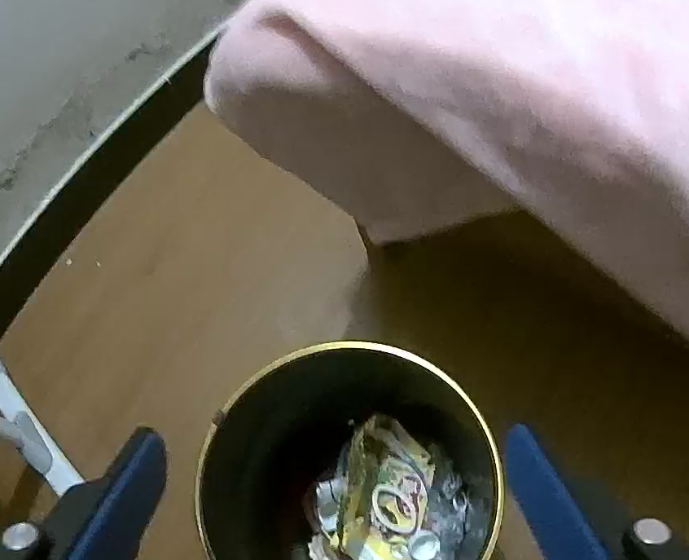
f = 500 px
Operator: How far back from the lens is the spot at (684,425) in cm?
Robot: About 51.5 centimetres.
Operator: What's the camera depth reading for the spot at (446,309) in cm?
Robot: About 67.3 centimetres.
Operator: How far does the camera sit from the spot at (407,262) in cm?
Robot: About 72.2 centimetres.
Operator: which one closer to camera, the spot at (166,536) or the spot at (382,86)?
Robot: The spot at (382,86).
